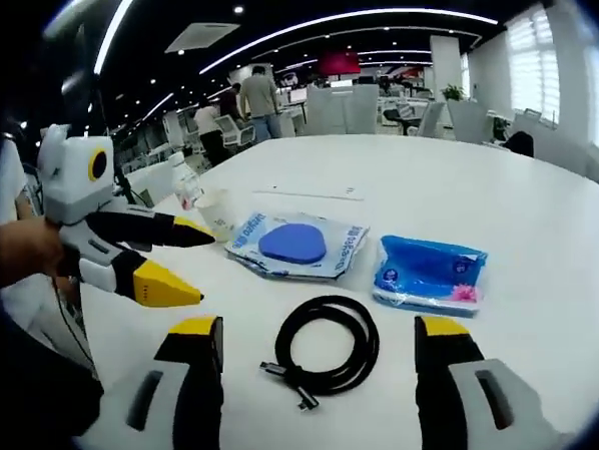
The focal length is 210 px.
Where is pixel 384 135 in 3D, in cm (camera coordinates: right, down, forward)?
(37.9, -40.7, 84.4)

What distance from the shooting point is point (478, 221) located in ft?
0.93

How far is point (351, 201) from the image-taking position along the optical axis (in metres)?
0.42

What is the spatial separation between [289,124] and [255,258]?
12.295 ft

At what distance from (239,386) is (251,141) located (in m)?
3.65

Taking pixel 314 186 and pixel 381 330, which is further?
pixel 314 186

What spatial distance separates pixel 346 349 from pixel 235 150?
3654 millimetres

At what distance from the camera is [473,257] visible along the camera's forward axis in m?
0.18

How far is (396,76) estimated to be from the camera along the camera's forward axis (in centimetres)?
423.5

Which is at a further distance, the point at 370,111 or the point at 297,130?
the point at 297,130

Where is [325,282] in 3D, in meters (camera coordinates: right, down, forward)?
(0.033, 0.075, 0.270)

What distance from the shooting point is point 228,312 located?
25.6 cm

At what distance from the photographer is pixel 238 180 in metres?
0.67

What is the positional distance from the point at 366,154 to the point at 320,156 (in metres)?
0.16

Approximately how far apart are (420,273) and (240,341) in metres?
0.23

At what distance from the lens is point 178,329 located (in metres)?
0.08

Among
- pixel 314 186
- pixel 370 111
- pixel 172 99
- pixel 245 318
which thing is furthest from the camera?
pixel 172 99

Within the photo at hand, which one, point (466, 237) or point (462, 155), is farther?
point (462, 155)

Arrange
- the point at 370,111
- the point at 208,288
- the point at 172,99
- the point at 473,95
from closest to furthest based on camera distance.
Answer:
the point at 208,288
the point at 370,111
the point at 473,95
the point at 172,99

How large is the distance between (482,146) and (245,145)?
11.225 feet

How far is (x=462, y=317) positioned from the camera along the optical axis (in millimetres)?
171

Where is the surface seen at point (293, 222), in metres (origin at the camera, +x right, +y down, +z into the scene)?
(-0.010, -0.004, 0.372)

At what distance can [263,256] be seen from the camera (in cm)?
32.9
